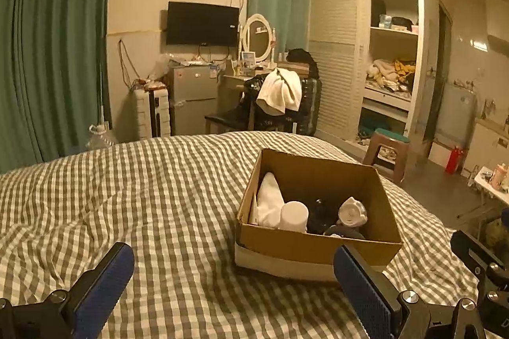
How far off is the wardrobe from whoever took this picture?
2.1 m
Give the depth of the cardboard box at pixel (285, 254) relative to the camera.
0.3 m
